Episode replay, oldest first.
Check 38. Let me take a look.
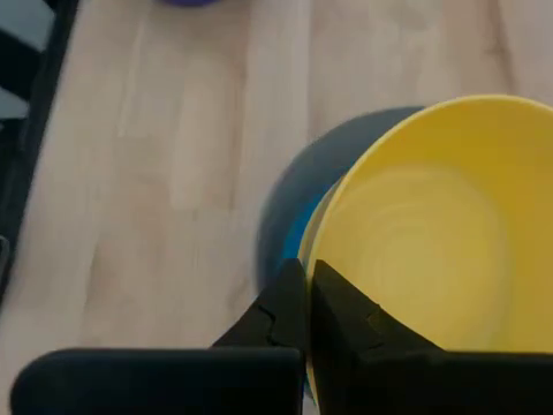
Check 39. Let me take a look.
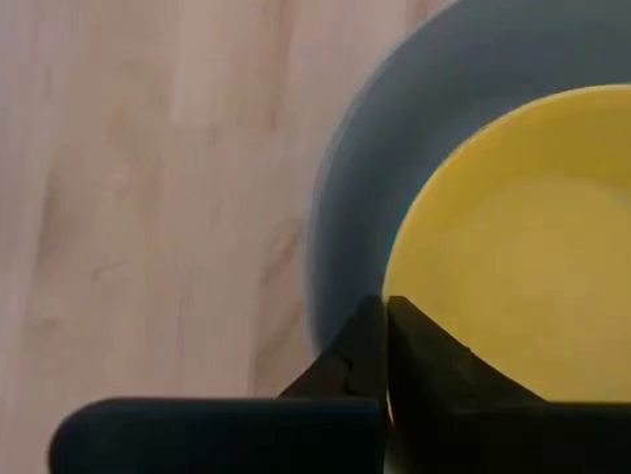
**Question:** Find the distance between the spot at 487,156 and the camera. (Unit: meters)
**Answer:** 0.116 metres.

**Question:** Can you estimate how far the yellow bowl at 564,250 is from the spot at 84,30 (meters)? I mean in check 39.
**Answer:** 0.210 metres.

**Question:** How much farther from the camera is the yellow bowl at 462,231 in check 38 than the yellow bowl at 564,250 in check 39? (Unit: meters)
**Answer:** 0.022 metres.

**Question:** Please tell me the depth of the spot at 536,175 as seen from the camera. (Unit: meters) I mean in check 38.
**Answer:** 0.134 metres.

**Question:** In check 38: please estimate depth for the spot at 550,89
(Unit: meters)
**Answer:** 0.264 metres.

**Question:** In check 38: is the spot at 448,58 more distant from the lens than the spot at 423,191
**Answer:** Yes.

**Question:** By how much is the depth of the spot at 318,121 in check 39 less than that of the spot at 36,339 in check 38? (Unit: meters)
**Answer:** 0.063 metres.

